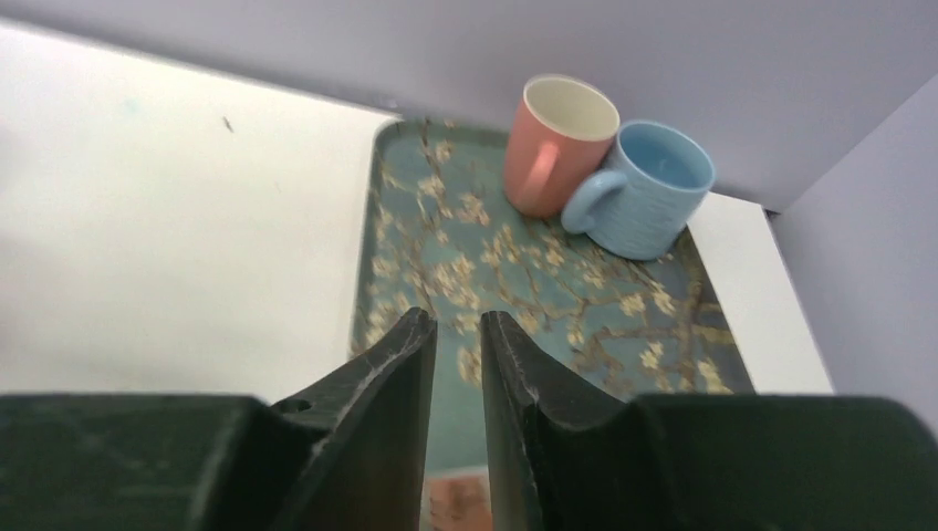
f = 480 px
What's the approach distance from the fingertips to the mug seen at (x=633, y=205)?
=> about 207 mm
Measure the sideways offset of the mug seen at (x=633, y=205) from the jaws.
=> right by 140 mm
